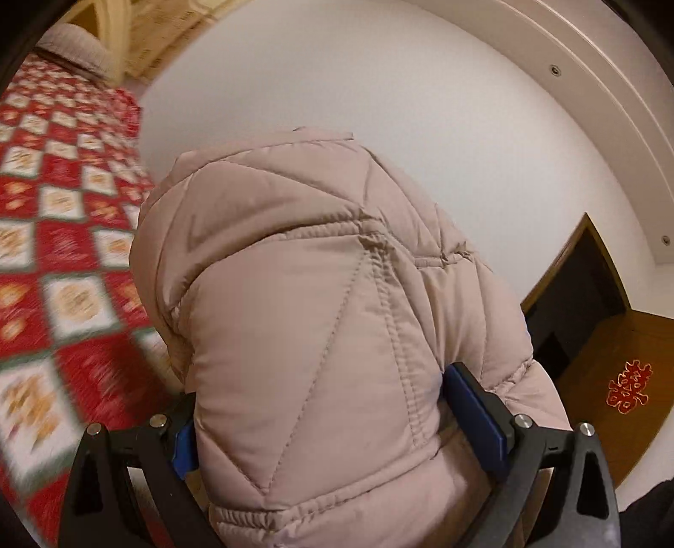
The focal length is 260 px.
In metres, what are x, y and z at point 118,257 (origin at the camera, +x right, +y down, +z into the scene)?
(-0.325, -0.030, 0.289)

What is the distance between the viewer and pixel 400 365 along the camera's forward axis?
86 mm

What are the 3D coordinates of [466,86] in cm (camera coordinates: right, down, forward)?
(79.0, -118.1, 116.3)

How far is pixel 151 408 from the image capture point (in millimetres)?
180

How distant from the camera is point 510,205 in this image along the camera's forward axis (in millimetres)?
1160

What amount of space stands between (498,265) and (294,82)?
5.286 ft

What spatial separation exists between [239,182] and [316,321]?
6.6 centimetres

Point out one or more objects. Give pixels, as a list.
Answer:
- brown wooden door [613,367]
- puffy beige quilted jacket [319,303]

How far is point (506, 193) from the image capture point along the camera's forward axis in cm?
116.0

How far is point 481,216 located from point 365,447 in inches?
54.39

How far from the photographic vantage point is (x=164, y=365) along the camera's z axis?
0.780ft

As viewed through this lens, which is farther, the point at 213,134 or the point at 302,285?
the point at 213,134

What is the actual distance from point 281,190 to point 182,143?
1.935m

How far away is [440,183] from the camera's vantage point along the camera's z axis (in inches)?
47.65

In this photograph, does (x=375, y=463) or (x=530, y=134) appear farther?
(x=530, y=134)

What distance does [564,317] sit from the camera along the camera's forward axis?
1.377 meters

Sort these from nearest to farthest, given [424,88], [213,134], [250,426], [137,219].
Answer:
[250,426], [137,219], [424,88], [213,134]

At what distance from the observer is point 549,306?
1409 millimetres
